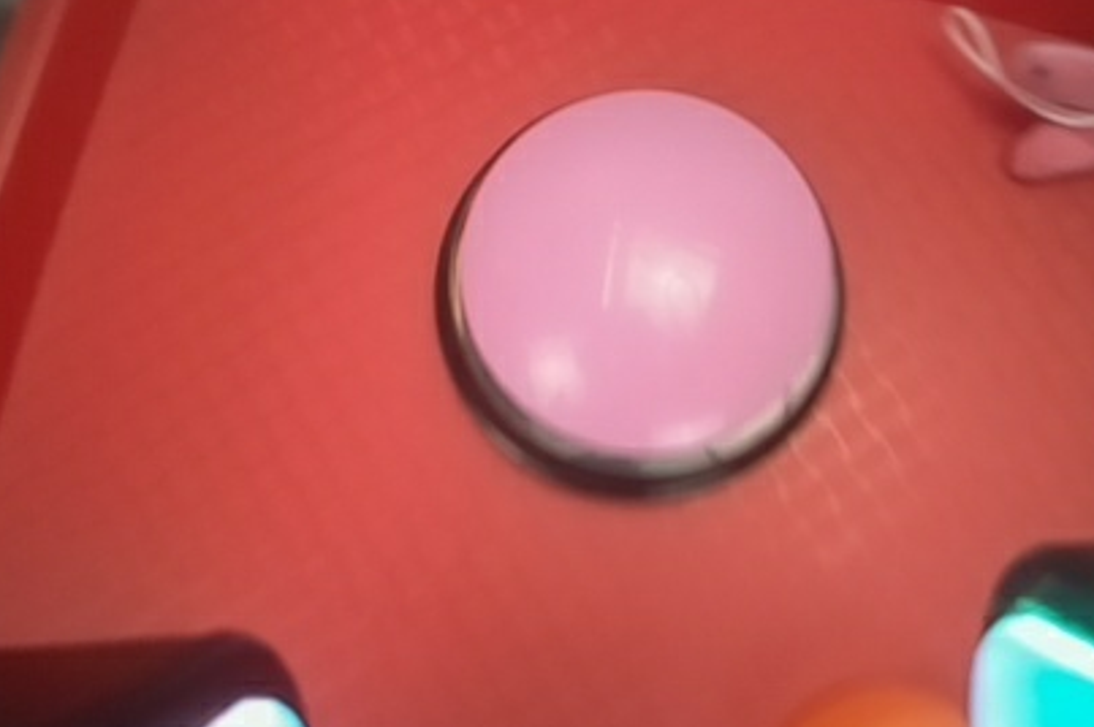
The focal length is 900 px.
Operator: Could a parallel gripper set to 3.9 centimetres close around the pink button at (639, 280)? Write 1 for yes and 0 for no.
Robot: 0
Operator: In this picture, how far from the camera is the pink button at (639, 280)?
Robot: ~16.7 centimetres.
